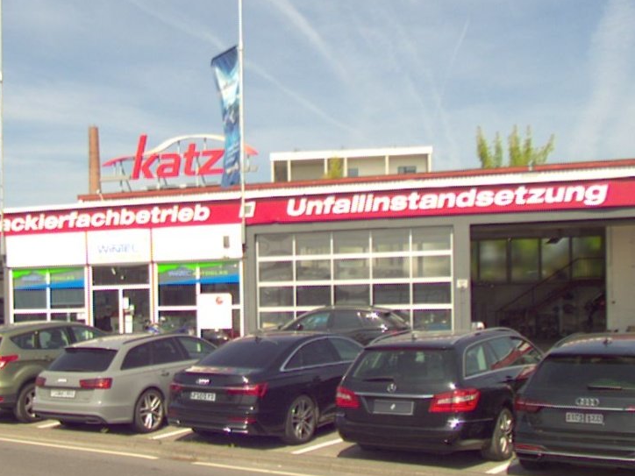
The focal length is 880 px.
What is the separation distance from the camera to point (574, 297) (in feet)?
132

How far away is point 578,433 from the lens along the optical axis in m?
8.93

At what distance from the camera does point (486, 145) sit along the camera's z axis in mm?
43724

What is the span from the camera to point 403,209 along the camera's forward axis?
2391 centimetres

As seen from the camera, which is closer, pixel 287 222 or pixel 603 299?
pixel 287 222

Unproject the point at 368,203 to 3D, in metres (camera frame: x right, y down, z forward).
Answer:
(1.26, -0.86, 24.06)

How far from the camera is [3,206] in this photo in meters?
25.9

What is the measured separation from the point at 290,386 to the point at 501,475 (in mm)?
3191

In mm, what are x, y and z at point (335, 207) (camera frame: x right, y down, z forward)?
(405, -783, 24199)

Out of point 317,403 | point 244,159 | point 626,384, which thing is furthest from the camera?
point 244,159

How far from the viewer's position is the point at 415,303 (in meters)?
23.9

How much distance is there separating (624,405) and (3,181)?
21599mm

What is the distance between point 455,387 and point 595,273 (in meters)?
32.2

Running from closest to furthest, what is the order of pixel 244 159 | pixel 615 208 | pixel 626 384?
pixel 626 384
pixel 615 208
pixel 244 159

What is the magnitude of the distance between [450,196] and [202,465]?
15.1 m

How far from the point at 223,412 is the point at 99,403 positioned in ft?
7.05

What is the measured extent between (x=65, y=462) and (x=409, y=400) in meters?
4.06

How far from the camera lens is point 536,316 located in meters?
39.1

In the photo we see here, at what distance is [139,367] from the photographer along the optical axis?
13.0 meters

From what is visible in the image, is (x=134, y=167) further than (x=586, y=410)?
Yes

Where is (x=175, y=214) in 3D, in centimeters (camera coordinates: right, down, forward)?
(-406, -69, 2493)

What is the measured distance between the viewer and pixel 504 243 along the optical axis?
41.2 m

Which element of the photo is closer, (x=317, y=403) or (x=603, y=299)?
(x=317, y=403)
